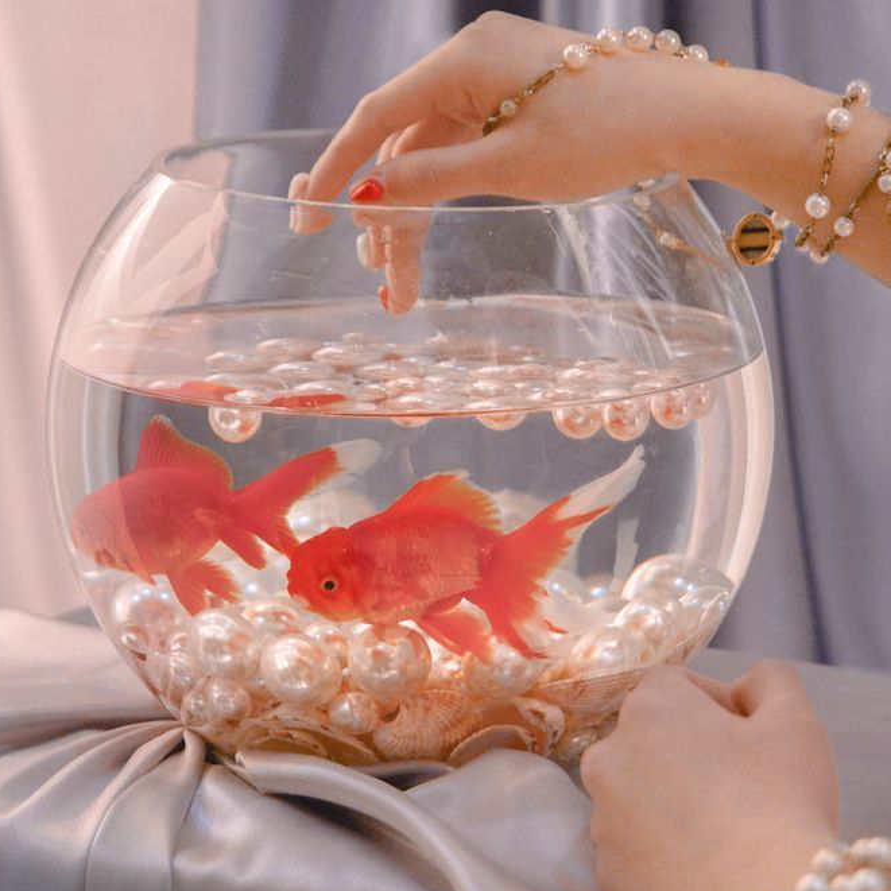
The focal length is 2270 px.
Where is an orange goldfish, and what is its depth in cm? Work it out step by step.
Pixel: (450, 560)
Opposite edges: (290, 592), (631, 488)
Span in pixels = sqrt((631 - 290)**2 + (592 - 488)**2) = 357 px
Physical span ~ 12.0 cm
Distance from the camera = focal length * physical span / span in pixels = 2270 * 12.0 / 357 = 76.3 cm
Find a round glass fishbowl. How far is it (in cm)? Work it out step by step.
Pixel: (406, 453)
Opposite edges: (49, 430), (769, 477)
Span in pixels = sqrt((769 - 49)**2 + (477 - 430)**2) = 722 px
Physical span ~ 25.0 cm
Distance from the camera = focal length * physical span / span in pixels = 2270 * 25.0 / 722 = 78.6 cm
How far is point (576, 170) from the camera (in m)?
0.862
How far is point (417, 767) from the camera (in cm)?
81.3
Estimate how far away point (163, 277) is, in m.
0.813
